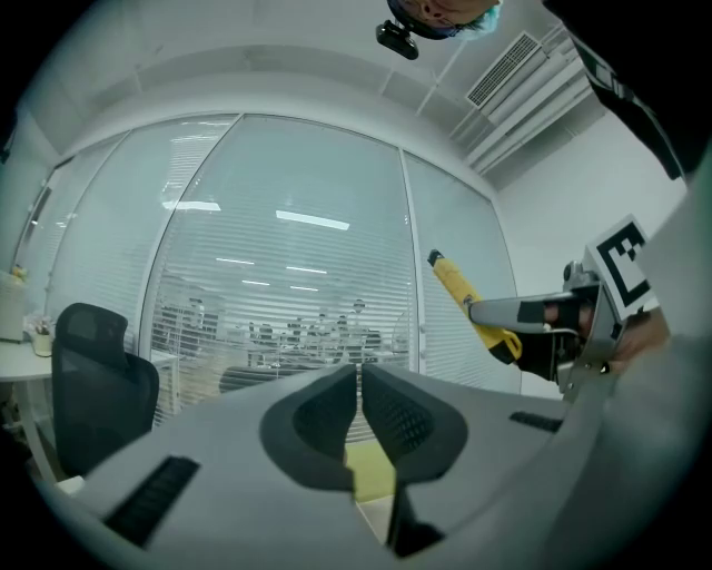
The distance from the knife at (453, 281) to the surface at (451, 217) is 0.941 m.
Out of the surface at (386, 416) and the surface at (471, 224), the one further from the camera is the surface at (471, 224).
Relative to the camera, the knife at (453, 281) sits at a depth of 0.187 m.
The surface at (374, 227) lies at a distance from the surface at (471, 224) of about 0.763 m.
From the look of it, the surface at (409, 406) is 0.066 m from the camera.
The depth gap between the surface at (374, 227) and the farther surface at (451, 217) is 0.198 m.
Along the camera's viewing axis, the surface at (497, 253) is 1.023 m out.
